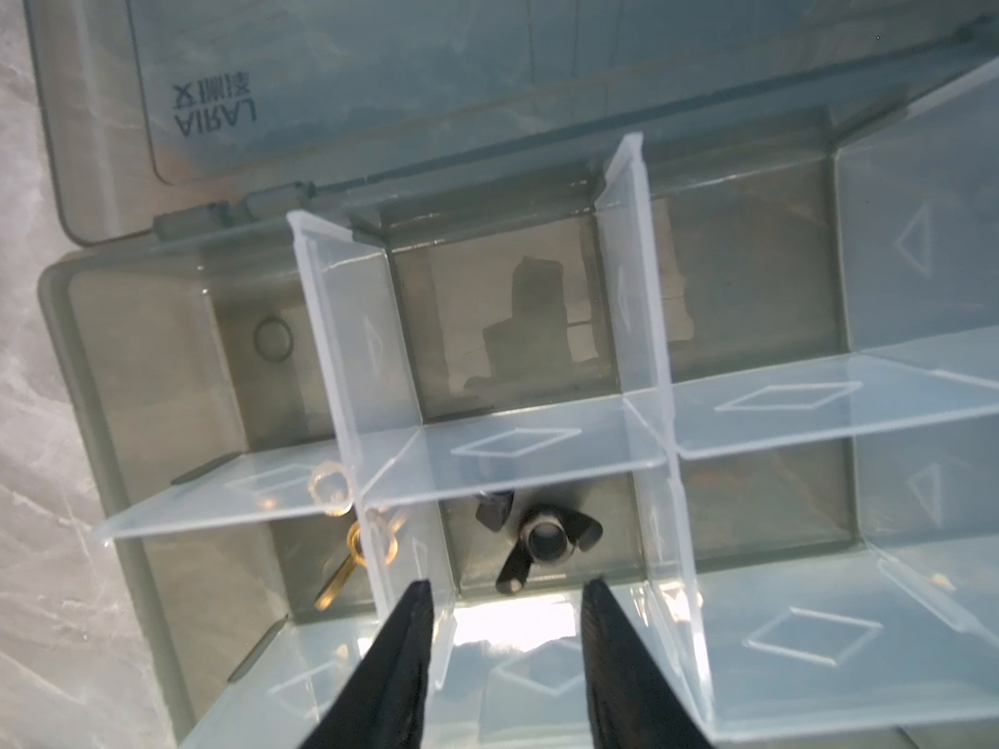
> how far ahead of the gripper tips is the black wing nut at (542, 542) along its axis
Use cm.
Still 4.5 centimetres.
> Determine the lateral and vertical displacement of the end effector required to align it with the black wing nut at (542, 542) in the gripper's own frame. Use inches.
The gripper should go 0.4 inches right and 1.2 inches down.
